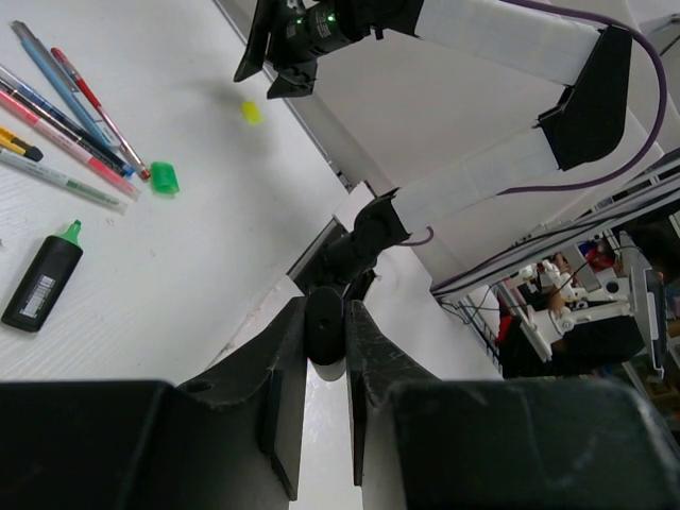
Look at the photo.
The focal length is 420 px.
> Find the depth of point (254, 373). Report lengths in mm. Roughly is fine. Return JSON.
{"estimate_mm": 82}
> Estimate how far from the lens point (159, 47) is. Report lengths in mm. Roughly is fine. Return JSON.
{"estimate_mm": 549}
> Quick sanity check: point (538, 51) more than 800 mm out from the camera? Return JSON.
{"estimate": false}
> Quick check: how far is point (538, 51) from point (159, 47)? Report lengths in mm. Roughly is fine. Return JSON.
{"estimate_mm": 468}
